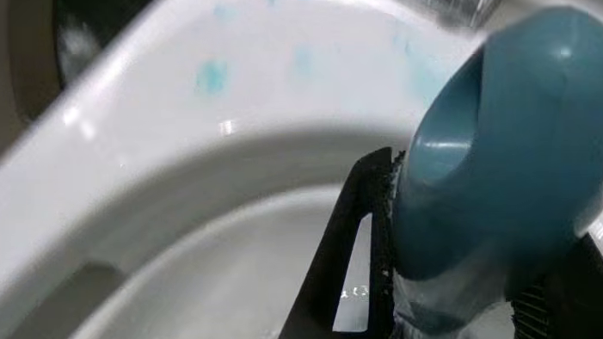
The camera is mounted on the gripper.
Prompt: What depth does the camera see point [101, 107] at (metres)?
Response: Approx. 0.271 m

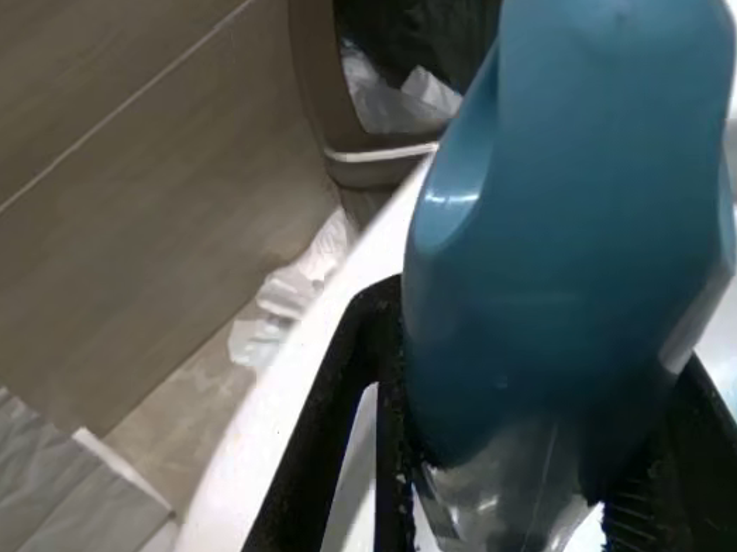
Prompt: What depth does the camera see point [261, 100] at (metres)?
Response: Approx. 0.760 m

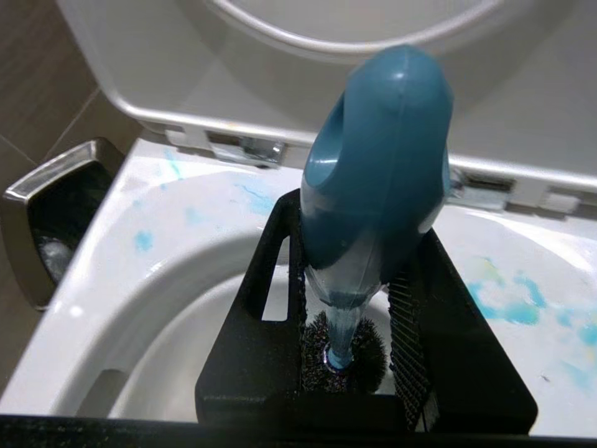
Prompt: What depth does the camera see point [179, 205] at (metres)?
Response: Approx. 0.331 m

